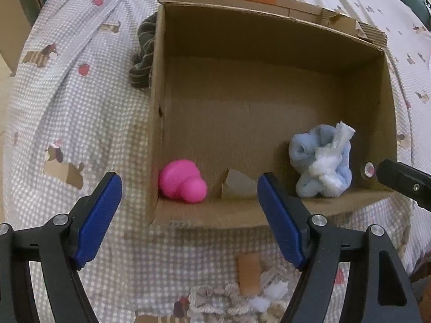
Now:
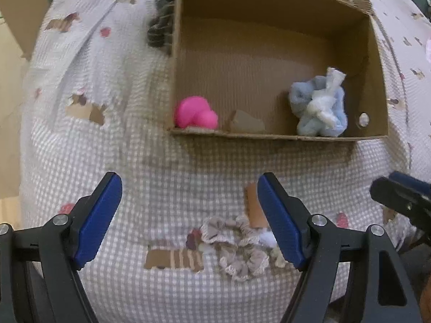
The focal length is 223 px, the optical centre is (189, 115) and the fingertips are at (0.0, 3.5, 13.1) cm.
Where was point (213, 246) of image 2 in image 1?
[201, 313]
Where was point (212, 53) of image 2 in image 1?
[202, 101]
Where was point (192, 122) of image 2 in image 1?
[178, 193]
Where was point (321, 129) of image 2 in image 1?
[322, 190]
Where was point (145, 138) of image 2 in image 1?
[127, 205]
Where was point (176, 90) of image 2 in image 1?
[159, 153]
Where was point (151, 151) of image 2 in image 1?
[133, 223]
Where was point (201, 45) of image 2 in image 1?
[189, 91]
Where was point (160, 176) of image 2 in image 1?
[144, 249]
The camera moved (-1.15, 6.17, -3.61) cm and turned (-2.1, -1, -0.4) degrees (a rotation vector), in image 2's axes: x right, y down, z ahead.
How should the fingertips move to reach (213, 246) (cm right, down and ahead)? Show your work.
In image 1: (201, 313)
Lens distortion: too large to triangulate
Estimated depth: about 21.0 cm
Right of the camera: about 2.5 cm
Down from the camera: about 14.2 cm
From the fingertips = (right, down, depth) - fingertips = (2.5, 14.2, 21.0) - (0.0, 3.5, 13.1) = (2.5, 10.7, 7.9) cm
Between the fingers? no
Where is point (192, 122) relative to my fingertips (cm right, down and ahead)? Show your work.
In image 1: (178, 193)
Lens distortion: small
With the camera's turn undone = (178, 193) rotated by (2.1, 1, 0.4) degrees = (181, 184)
Disparity in y = 184 - 122 = 62 px
Pixels from centre = 184 - 115 = 69 px
Depth = (focal length * move down - pixels from centre * move ahead) / disparity = (223 * 6.17 - 69 * (-3.61)) / 62 = (1375.91 - (-249.09)) / 62 = 1625 / 62 = 26.2 cm
Right of the camera = (x - centre x) * depth / focal length = (192 - 189) * 26.2 / 223 = 0.4 cm
Down from the camera = (y - centre y) * depth / focal length = (122 - 115) * 26.2 / 223 = 0.8 cm
From the fingertips = (right, down, depth) - fingertips = (0.4, 0.8, 26.2) - (0.0, 3.5, 13.1) = (0.4, -2.7, 13.1) cm
Between the fingers? no
